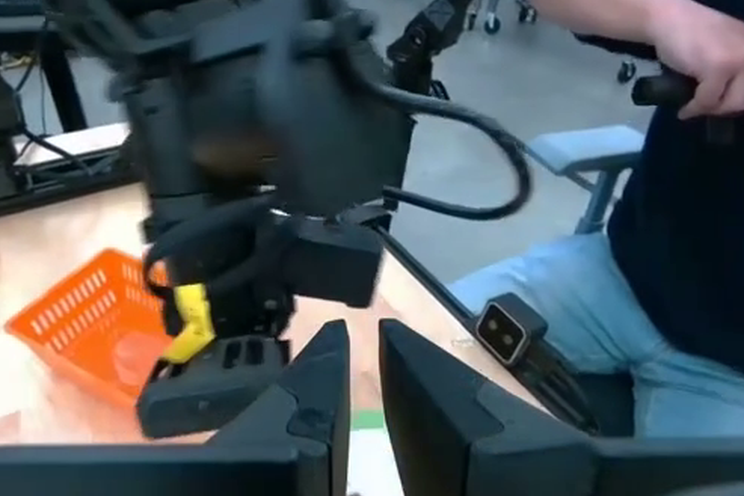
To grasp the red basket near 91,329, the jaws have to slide left.
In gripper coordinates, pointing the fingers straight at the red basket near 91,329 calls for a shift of 0.207 m to the left and 0.156 m down.
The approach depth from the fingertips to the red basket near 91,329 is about 0.279 m.
